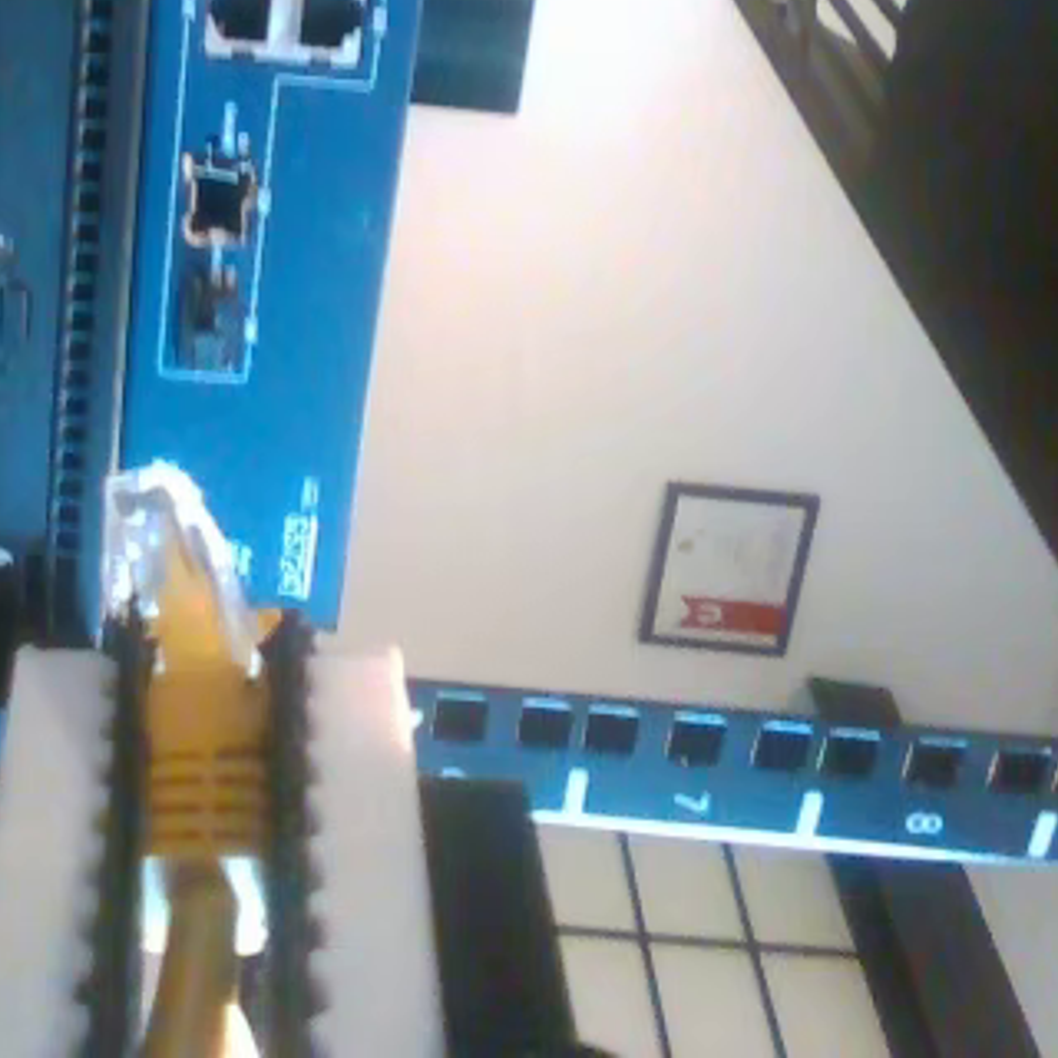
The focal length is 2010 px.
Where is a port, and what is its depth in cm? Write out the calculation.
Pixel: (223, 180)
Endpoints: (219, 147), (219, 246)
Size in the image = 246 − 147 = 99 px
Real size ≈ 1.8 cm
Distance = focal length × real size / size in the image = 2010 × 1.8 / 99 = 36.5 cm
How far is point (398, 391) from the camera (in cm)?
320.2
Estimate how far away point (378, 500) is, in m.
3.318
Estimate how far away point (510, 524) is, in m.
3.333
